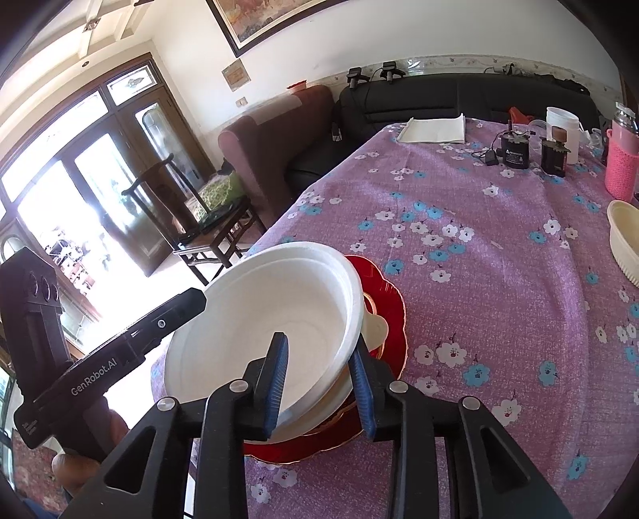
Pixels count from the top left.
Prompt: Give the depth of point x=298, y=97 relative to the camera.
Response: 1.33 meters

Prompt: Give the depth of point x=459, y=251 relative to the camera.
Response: 0.24 meters

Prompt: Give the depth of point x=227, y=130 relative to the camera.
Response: 1.08 meters

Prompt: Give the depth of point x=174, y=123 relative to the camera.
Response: 2.35 meters

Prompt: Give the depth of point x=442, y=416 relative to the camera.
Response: 0.06 meters

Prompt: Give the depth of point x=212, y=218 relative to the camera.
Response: 1.36 meters

